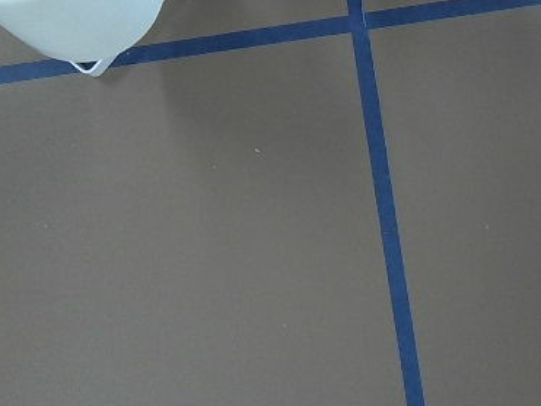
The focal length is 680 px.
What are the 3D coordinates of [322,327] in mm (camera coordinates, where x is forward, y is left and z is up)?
(398, -31, -72)

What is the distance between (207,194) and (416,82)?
0.453ft

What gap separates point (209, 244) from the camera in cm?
40.1

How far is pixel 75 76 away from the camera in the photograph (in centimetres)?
40.2

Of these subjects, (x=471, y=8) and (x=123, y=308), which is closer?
(x=471, y=8)

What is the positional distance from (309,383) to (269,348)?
3.1 cm

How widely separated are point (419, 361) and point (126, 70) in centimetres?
24.0

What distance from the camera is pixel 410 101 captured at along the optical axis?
0.39 metres

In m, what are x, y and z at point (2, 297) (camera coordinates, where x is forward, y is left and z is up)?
(0.413, 0.157, -0.055)

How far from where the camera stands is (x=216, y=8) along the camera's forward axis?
1.289 feet

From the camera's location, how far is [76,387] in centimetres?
41.2

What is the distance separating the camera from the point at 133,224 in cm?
40.4

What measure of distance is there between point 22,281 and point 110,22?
20.0 centimetres

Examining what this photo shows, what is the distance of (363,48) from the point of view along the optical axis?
387mm

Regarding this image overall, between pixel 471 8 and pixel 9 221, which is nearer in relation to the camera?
pixel 471 8

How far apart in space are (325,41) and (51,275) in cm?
21.1

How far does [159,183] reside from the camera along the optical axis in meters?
0.40

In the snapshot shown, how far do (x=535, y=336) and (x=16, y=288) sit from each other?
303 mm

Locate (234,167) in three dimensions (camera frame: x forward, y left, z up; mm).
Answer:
(397, 21, 21)

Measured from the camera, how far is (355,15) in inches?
15.19
